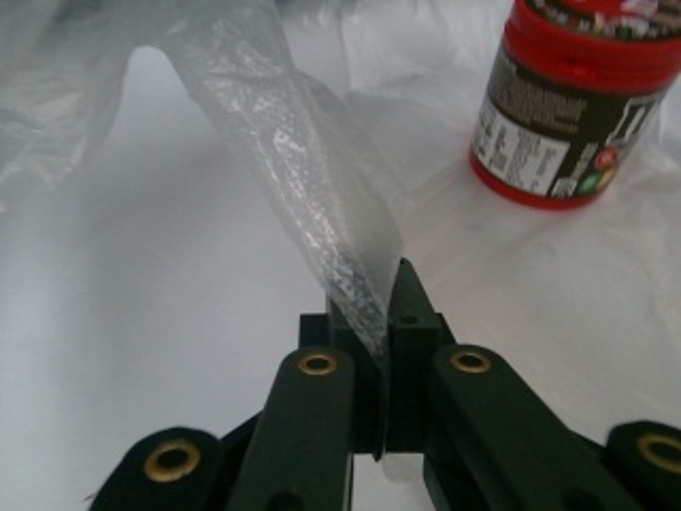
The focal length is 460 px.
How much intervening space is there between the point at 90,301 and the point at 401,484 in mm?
128

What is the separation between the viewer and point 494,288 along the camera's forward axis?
0.185m

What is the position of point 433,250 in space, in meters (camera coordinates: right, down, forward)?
(0.039, -0.002, 0.197)

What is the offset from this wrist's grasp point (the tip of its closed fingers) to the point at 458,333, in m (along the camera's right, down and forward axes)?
(0.038, 0.022, 0.059)

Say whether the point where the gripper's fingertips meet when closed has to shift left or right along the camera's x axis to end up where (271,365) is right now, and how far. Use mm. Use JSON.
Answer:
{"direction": "left", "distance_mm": 29}

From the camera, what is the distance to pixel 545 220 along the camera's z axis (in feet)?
0.687

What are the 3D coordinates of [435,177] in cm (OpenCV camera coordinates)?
(4.6, -3.8, 22.5)

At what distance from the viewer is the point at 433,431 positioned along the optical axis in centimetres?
7.5

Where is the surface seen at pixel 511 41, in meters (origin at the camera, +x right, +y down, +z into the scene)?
(0.072, -0.090, 0.195)

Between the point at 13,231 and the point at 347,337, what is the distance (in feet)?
0.583

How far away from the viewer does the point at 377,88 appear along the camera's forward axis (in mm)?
274

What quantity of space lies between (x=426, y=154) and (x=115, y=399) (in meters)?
0.176

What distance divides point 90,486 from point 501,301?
0.152 meters

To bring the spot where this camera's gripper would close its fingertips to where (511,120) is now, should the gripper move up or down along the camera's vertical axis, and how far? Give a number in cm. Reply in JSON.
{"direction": "up", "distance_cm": 6.6}

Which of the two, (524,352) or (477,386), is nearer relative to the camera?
(477,386)

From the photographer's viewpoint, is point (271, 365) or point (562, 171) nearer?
point (271, 365)

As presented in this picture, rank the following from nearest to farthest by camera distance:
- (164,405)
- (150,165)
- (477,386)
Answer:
(477,386) → (164,405) → (150,165)

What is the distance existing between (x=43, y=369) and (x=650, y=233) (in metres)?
0.246

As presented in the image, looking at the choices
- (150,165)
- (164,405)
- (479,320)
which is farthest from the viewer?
(150,165)

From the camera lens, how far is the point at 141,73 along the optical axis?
0.269 m

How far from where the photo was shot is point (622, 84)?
0.182 meters

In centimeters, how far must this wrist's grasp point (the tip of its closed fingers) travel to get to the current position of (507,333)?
8.5

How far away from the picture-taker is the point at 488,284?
0.186 m

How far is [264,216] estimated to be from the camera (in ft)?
0.662

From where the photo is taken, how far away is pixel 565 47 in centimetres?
18.0

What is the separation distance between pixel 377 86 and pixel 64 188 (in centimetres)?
17.7

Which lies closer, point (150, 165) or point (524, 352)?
point (524, 352)
